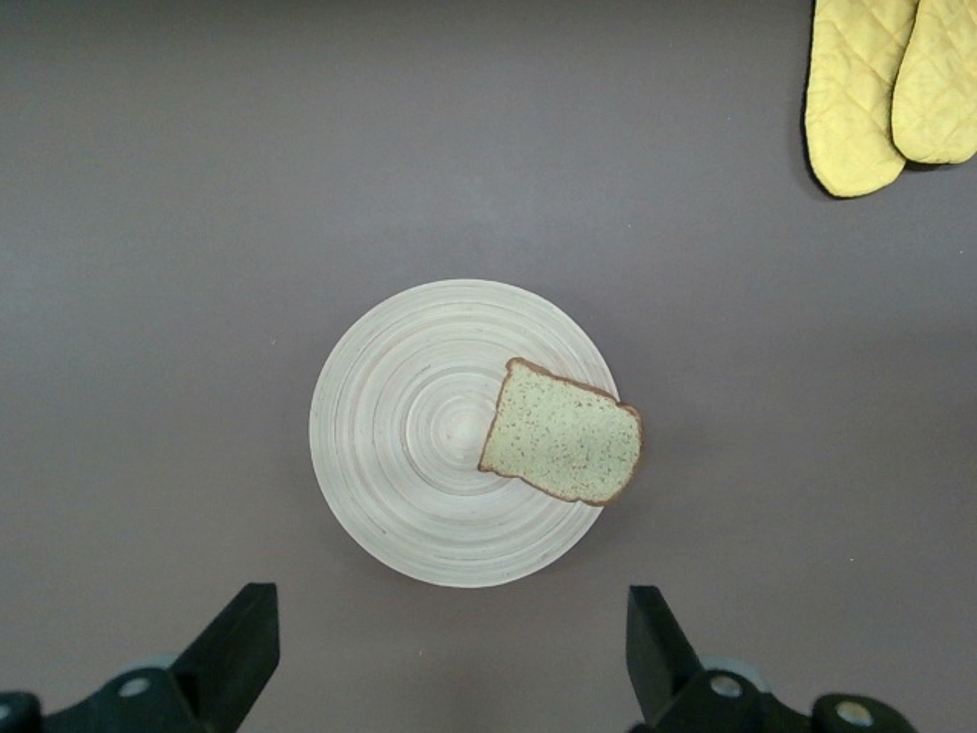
How far are the pincers' tips from the bread at 561,435?
Roughly 39.6 cm.
How much further along its pointing direction must the tool tip go to reach the level of the plate at 408,385?
That'd be 42.7 cm.
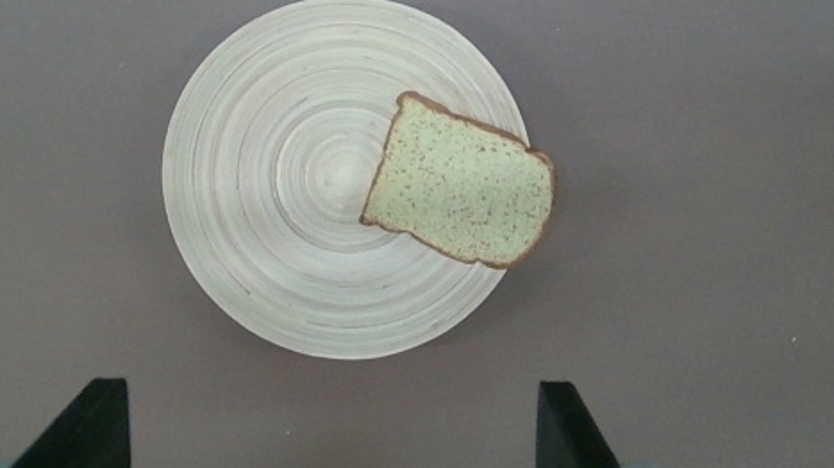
How far are the pincers' tips from the plate at 281,117?
Roughly 43.0 cm.
How much further along its pointing direction must the tool tip go to reach the level of the bread at 459,186?
That'd be 38.6 cm.
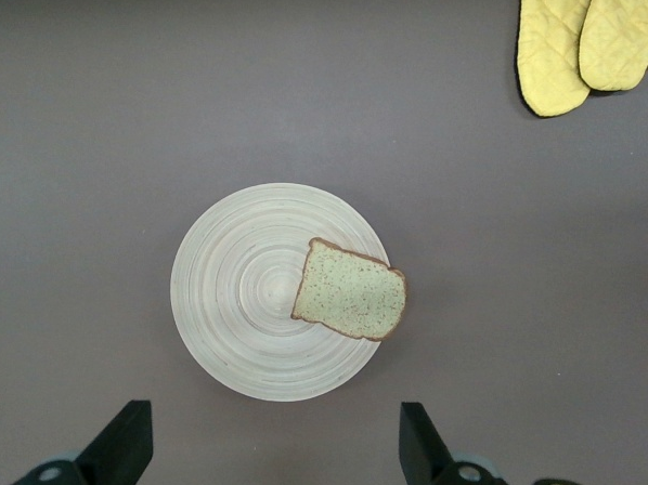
How far are the pincers' tips from the plate at 242,254?
Roughly 43.2 cm.
How much further along its pointing direction must the tool tip go to reach the level of the bread at 350,292?
That'd be 38.7 cm.
